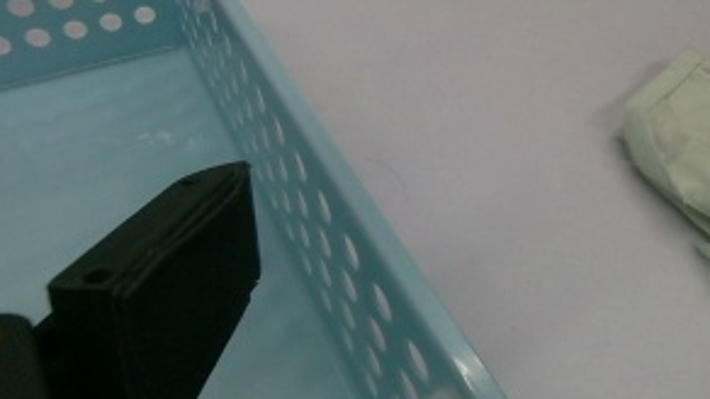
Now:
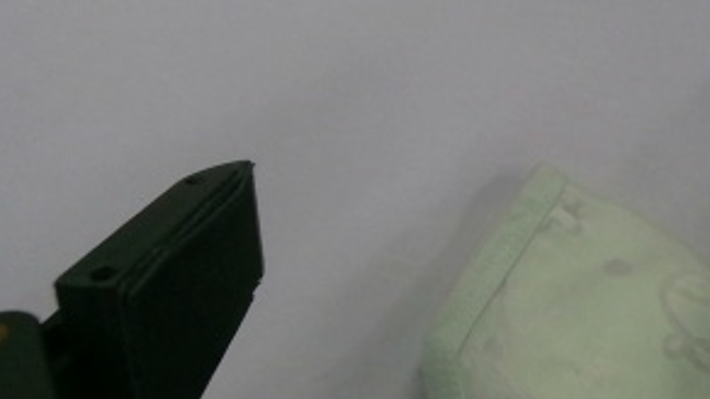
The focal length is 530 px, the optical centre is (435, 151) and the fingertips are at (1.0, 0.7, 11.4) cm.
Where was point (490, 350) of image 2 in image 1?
[664, 114]
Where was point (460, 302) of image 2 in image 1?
[644, 95]
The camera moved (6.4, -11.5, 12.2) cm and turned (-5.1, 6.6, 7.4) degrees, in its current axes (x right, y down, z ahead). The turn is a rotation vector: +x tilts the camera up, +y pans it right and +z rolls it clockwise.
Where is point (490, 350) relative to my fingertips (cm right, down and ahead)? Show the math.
In image 1: (664, 114)
Lens distortion: small
With the camera's turn undone = (664, 114) rotated by (5.1, -6.6, -7.4) degrees = (588, 44)
Parallax in y = 44 - 350 = -306 px
Pixels from centre = 44 - 151 = -107 px
Depth = (focal length * move down - pixels from centre * move ahead) / parallax = (530 * (-11.5) - (-107) * 12.2) / (-306) = (-6095 - (-1305.4)) / (-306) = -4789.6 / (-306) = 15.7 cm
Right of the camera = (x - centre x) * depth / focal length = (490 - 435) * 15.7 / 530 = 1.6 cm
Down from the camera = (y - centre y) * depth / focal length = (350 - 151) * 15.7 / 530 = 5.9 cm
Offset = (right, down, depth) - fingertips = (1.6, 5.9, 15.7) - (1.0, 0.7, 11.4) = (0.6, 5.2, 4.3) cm
Between the fingers? no
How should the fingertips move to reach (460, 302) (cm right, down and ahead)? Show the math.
In image 1: (644, 95)
Lens distortion: small
With the camera's turn undone = (644, 95) rotated by (5.1, -6.6, -7.4) degrees = (567, 28)
Parallax in y = 28 - 302 = -274 px
Pixels from centre = 28 - 151 = -123 px
Depth = (focal length * move down - pixels from centre * move ahead) / parallax = (530 * (-11.5) - (-123) * 12.2) / (-274) = (-6095 - (-1500.6)) / (-274) = -4594.4 / (-274) = 16.8 cm
Right of the camera = (x - centre x) * depth / focal length = (460 - 435) * 16.8 / 530 = 0.8 cm
Down from the camera = (y - centre y) * depth / focal length = (302 - 151) * 16.8 / 530 = 4.8 cm
Offset = (right, down, depth) - fingertips = (0.8, 4.8, 16.8) - (1.0, 0.7, 11.4) = (-0.2, 4.1, 5.4) cm
Between the fingers? no
